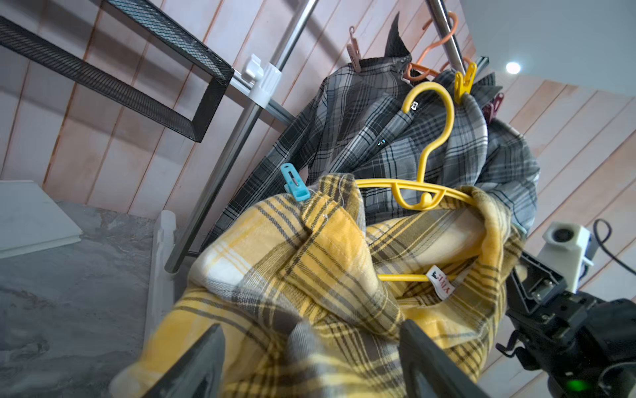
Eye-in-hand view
1. distance camera the surface at (109,108)
No need to be exact.
~42 cm
2. Find the distance between the surface at (572,350) and the camera. No need to be exact.
~24 cm
3. How far off is the surface at (557,152) from whoever took this picture? No need to be exact.
~63 cm
4. Out of the surface at (414,329) and the surface at (427,104), which one is the farther away?
The surface at (427,104)
5. I'd like the distance from the camera to the surface at (525,210). No need to be exact.
~33 cm
6. How far does the surface at (401,232) lie from the point of view of this shot? No need to be exact.
~22 cm
7. The surface at (427,104) and the surface at (109,108): distance? No need to be exact.
~58 cm
8. What is the Euclidean distance between the surface at (414,329) and the surface at (557,152)? No need to be exact.
~87 cm
